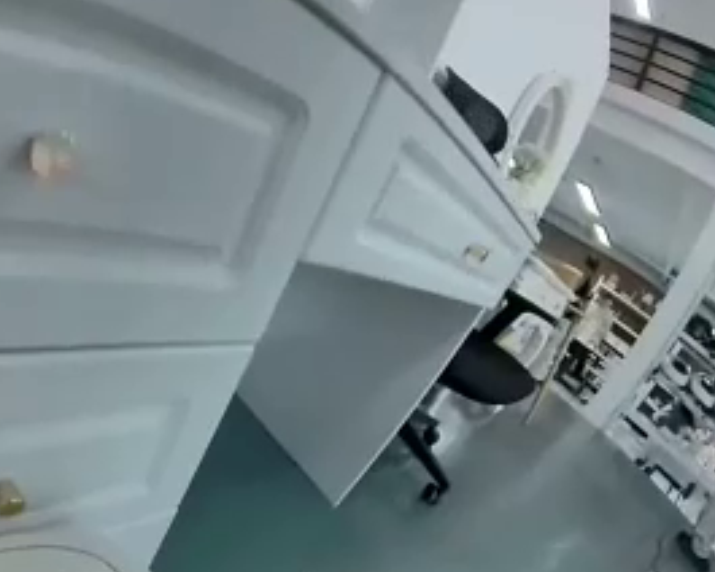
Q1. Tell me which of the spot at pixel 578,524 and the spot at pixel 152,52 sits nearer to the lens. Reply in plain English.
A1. The spot at pixel 152,52 is closer.

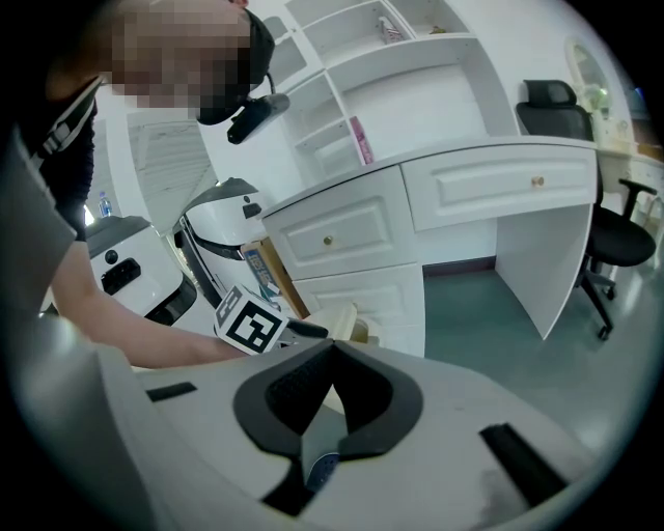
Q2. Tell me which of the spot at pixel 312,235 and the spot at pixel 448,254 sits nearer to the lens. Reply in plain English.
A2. The spot at pixel 312,235 is closer.

